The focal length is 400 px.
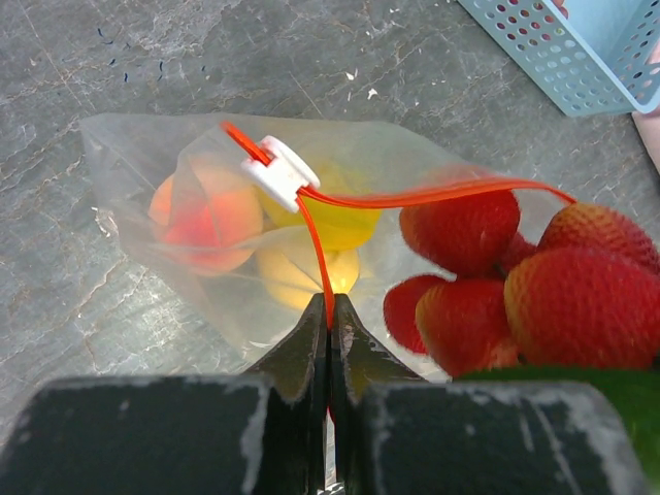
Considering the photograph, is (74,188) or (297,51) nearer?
(74,188)

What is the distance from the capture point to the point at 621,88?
1.134 ft

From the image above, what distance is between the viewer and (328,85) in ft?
1.159

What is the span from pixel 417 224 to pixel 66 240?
0.293 meters

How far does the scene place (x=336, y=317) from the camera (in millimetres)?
116

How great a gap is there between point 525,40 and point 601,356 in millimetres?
369

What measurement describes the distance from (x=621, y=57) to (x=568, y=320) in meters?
0.464

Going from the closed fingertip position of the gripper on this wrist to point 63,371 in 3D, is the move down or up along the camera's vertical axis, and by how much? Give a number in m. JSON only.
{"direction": "down", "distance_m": 0.081}

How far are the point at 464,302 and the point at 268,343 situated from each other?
0.281 m

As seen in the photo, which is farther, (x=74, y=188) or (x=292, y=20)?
(x=292, y=20)

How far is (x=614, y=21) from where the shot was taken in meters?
0.434

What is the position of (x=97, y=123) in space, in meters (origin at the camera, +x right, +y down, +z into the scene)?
(-0.182, -0.094, 0.304)

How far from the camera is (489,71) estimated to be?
0.399 meters

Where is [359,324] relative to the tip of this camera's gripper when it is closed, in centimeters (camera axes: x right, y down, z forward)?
(0.9, 0.2, -3.9)

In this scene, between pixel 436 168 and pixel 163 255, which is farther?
pixel 436 168

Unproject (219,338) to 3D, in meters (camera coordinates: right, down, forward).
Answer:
(-0.103, 0.081, 0.354)

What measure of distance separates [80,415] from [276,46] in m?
0.355

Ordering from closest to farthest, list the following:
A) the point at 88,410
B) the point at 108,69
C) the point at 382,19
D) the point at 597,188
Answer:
1. the point at 88,410
2. the point at 108,69
3. the point at 382,19
4. the point at 597,188

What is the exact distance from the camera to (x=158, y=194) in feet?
1.053

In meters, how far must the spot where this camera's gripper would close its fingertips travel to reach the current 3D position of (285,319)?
0.224

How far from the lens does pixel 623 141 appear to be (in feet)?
1.525

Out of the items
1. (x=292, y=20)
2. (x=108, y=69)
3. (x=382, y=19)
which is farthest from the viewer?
(x=382, y=19)

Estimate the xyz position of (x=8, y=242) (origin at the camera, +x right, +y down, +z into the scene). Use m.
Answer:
(-0.245, -0.003, 0.297)

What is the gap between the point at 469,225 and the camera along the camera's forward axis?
4.84 inches

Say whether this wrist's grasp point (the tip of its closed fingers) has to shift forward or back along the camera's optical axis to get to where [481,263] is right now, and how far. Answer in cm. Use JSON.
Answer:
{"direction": "back", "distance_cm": 2.4}

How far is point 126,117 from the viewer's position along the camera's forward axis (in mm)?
309

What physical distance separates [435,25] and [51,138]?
34.1 centimetres
